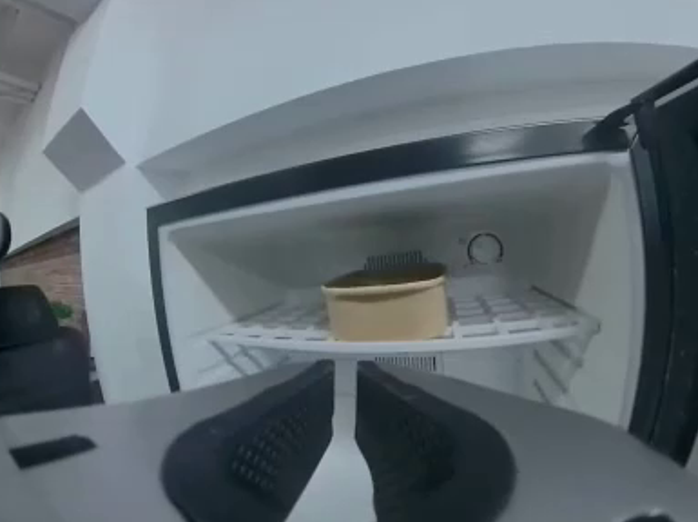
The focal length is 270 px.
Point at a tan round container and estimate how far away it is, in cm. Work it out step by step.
Pixel: (388, 303)
Edge pixels: (326, 307), (445, 301)
Apparent size = √((445 − 326)² + (307 − 301)²) = 119 px
Real size ≈ 9.4 cm
Depth = focal length × real size ÷ apparent size = 270 × 9.4 ÷ 119 = 21.3 cm
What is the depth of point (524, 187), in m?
0.175
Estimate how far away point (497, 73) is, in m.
0.452
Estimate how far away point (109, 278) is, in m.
0.662
